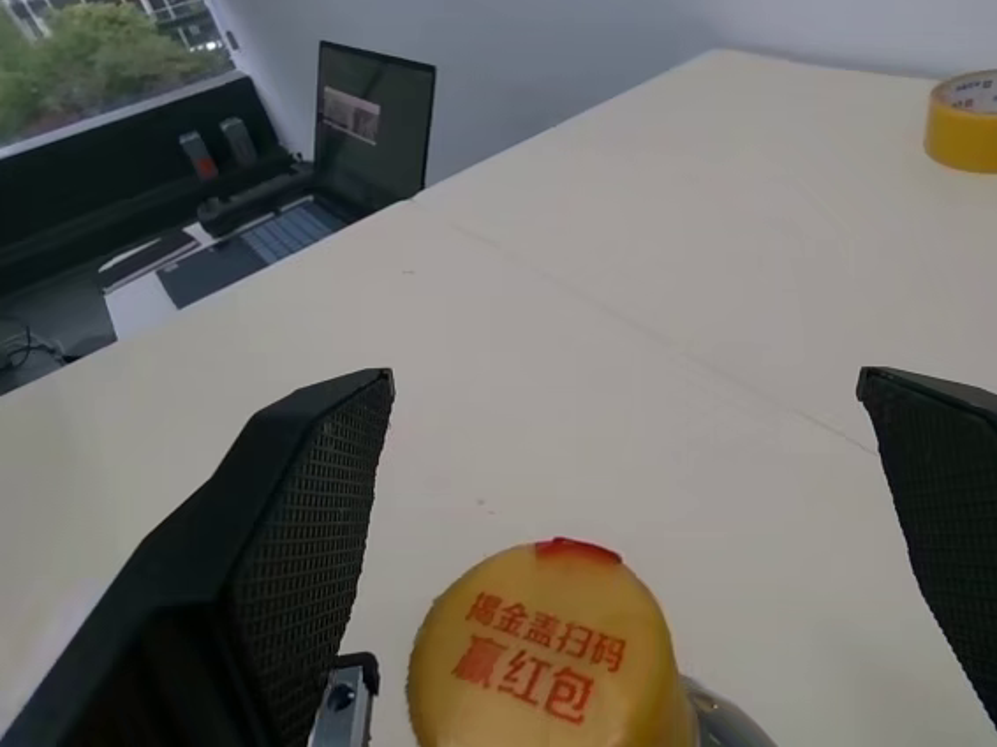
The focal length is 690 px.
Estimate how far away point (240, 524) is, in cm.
6.2
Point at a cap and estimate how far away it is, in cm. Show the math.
Pixel: (550, 654)
Edge pixels: (414, 642), (672, 642)
Size in the image = 672 − 414 = 258 px
Physical size ≈ 3.4 cm
Distance = focal length × physical size ÷ size in the image = 690 × 3.4 ÷ 258 = 9.1 cm
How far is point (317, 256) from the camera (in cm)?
61.6
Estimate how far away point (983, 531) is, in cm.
7.3
